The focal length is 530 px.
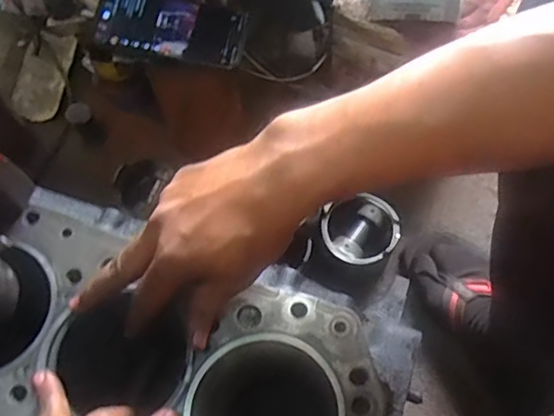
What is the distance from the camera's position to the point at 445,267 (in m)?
0.659

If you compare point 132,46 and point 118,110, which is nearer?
point 132,46

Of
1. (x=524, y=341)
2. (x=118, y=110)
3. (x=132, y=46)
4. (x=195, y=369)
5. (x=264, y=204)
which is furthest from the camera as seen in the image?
(x=118, y=110)

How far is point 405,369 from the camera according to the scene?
1.258 feet

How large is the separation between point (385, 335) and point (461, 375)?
0.298m

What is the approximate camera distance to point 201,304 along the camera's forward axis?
13.44 inches

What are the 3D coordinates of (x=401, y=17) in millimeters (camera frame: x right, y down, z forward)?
(152, -230, 647)

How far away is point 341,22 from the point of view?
0.690 meters

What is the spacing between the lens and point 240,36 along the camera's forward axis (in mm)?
613

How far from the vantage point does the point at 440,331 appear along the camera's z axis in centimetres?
65.8

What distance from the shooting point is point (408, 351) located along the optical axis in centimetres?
38.9

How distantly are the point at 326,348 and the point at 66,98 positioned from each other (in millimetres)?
639

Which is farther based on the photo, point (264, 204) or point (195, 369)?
point (195, 369)

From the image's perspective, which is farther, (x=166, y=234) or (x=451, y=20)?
(x=451, y=20)

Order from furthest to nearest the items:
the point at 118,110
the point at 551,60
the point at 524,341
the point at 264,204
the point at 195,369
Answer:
the point at 118,110
the point at 524,341
the point at 195,369
the point at 264,204
the point at 551,60

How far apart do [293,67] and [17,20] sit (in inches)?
18.52

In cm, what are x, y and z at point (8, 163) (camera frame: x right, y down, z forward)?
(-18.6, -3.1, 38.1)

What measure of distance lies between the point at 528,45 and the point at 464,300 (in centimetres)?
41.0

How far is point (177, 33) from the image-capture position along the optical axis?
60.3 centimetres

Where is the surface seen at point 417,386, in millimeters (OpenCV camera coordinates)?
(172, 220, 636)

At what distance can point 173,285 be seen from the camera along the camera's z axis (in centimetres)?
32.6

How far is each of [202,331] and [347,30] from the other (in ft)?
1.611

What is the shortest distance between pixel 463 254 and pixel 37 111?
648 mm
